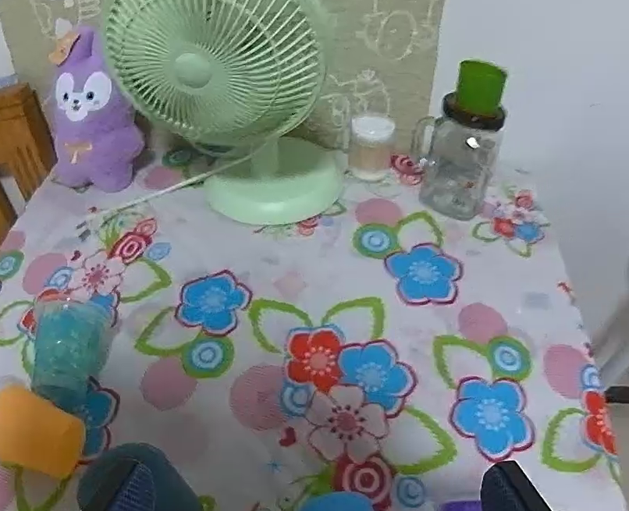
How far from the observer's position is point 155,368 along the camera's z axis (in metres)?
0.419

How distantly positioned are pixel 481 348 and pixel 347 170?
308mm

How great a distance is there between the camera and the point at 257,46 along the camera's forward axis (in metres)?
0.363

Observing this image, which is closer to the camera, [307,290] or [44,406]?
[44,406]

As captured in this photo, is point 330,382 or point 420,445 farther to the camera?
point 330,382

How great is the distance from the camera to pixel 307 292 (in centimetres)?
48.7

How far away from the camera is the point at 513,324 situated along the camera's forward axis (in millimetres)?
461

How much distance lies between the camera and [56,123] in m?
0.569

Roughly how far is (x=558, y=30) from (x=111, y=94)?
0.571 meters

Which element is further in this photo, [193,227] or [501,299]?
[193,227]

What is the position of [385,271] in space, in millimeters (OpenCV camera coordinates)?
(76, 16, 508)

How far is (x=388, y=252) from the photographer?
0.529m

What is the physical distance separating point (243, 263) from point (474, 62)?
13.21 inches

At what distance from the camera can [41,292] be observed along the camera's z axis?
490 millimetres

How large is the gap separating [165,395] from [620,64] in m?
0.695

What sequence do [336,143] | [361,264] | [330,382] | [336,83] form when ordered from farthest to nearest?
1. [336,143]
2. [336,83]
3. [361,264]
4. [330,382]

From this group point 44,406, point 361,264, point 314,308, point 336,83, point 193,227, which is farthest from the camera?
point 336,83

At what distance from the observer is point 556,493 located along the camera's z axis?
1.084 ft

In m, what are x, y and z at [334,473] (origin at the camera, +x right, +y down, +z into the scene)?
(0.016, 0.171, 0.350)

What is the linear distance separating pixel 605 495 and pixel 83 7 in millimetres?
813

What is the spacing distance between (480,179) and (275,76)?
0.267m

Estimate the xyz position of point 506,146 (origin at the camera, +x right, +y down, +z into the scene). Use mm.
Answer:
(277, -168, 655)

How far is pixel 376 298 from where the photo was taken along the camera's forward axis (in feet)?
1.579
